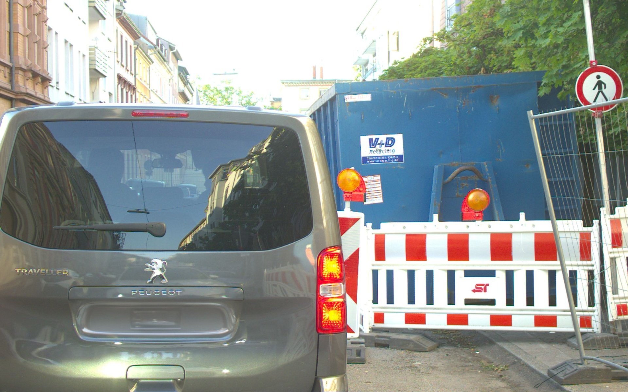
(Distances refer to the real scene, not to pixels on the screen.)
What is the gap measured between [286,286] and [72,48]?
127 ft

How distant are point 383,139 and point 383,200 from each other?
0.63 m

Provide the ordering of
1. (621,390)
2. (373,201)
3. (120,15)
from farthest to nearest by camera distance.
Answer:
(120,15) → (373,201) → (621,390)

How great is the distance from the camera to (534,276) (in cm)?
1187

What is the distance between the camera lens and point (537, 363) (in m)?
9.34

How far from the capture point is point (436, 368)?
949 centimetres

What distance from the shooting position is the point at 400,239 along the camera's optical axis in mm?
10446

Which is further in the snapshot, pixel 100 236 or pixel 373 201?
pixel 373 201

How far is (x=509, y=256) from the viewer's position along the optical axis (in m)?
10.1

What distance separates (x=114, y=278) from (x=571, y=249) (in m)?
5.85

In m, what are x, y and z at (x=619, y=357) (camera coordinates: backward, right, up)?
(-7.87, 2.16, -1.15)

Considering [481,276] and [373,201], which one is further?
[481,276]

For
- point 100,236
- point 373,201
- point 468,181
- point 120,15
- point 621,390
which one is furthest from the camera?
point 120,15

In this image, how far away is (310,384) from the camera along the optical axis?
5.12m

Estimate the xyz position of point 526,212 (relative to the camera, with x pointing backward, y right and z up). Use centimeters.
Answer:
(-1179, 226, -21)

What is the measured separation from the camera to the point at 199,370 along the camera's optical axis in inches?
197

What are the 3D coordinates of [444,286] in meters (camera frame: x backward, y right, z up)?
(-11.76, 1.39, -0.99)

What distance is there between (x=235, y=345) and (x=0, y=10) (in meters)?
27.6

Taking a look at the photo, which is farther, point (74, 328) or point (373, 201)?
point (373, 201)

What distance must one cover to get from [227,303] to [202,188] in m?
0.53

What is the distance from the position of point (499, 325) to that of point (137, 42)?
192ft

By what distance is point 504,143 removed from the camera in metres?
11.8

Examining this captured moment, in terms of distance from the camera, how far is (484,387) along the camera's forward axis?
8.56 meters
